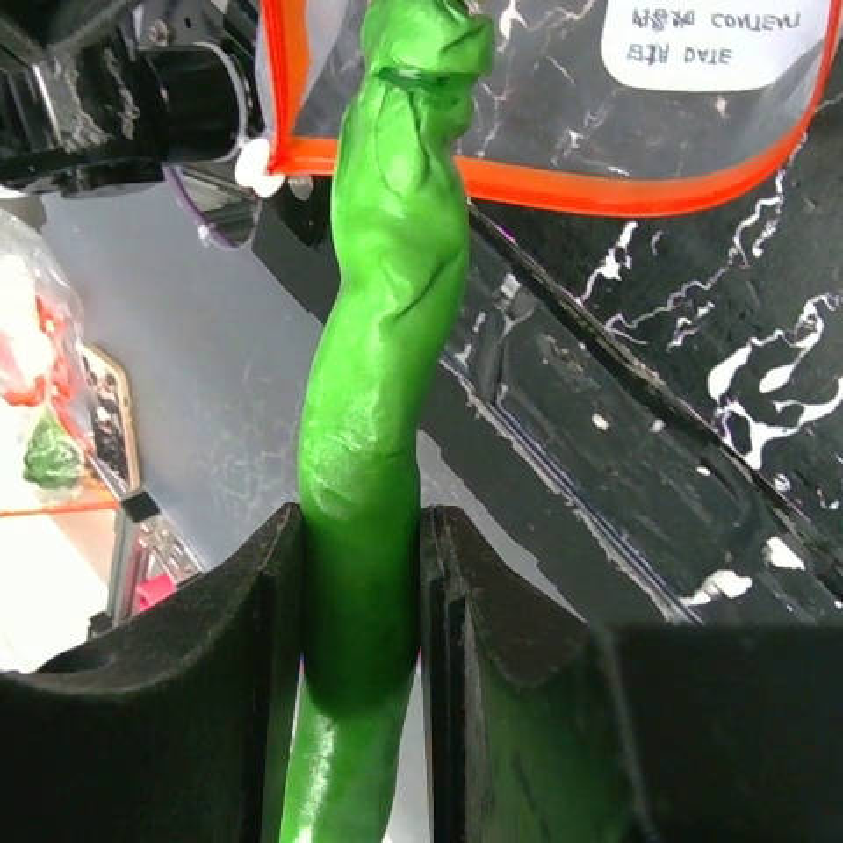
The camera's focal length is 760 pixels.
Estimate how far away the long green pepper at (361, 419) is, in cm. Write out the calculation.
True size ~ 2.0 cm
Opposite edges: (302, 412), (417, 427)
Size in the image = sqrt((417 - 302)**2 + (427 - 412)**2) = 116 px
Depth = focal length * true size / size in the image = 760 * 2.0 / 116 = 13.1 cm
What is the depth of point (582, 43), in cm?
29.0
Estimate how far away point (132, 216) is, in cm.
59.3
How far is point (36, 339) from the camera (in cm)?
79.4
